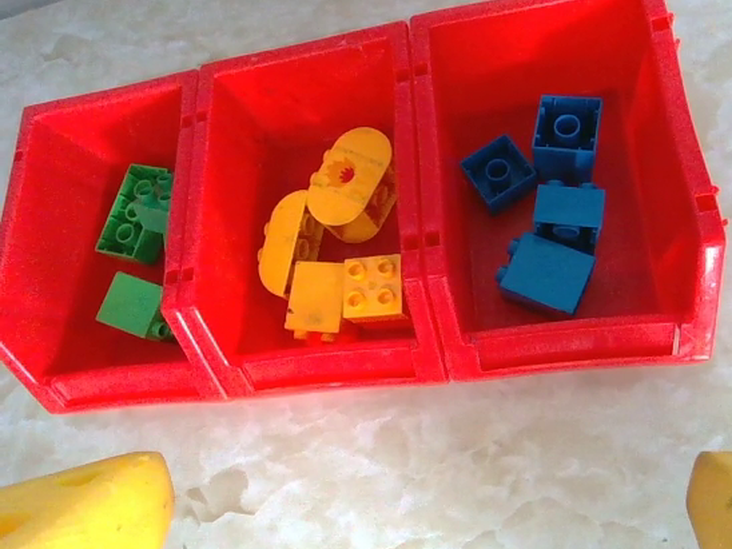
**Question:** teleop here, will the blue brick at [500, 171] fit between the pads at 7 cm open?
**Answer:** Yes

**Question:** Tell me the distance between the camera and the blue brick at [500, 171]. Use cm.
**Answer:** 30 cm

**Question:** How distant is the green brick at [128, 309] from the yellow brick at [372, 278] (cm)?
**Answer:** 16 cm

